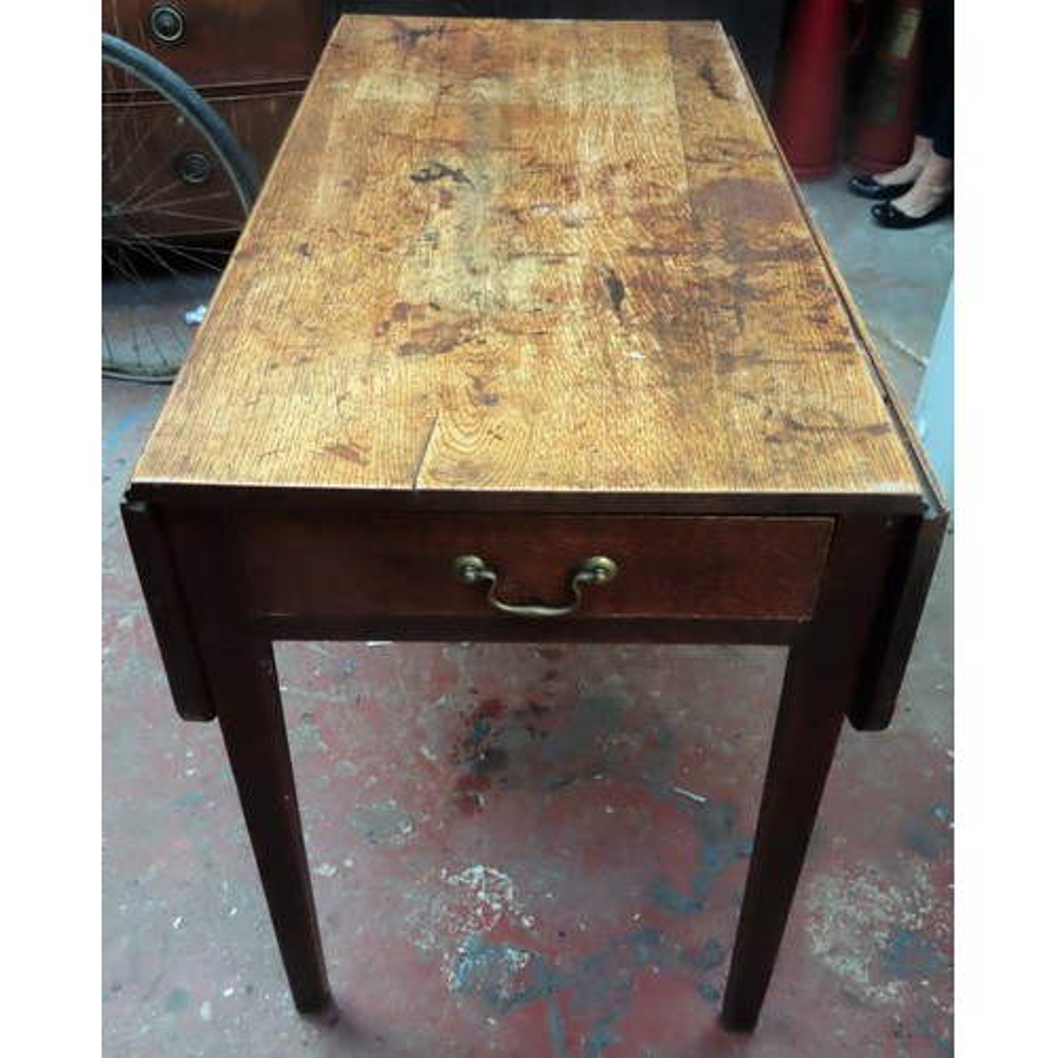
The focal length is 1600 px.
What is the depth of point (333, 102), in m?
1.90
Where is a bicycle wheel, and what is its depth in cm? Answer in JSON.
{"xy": [161, 212], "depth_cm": 292.4}
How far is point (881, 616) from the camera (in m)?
1.35
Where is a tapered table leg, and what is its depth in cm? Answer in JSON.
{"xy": [805, 752], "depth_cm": 143.9}
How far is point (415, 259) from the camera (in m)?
1.56
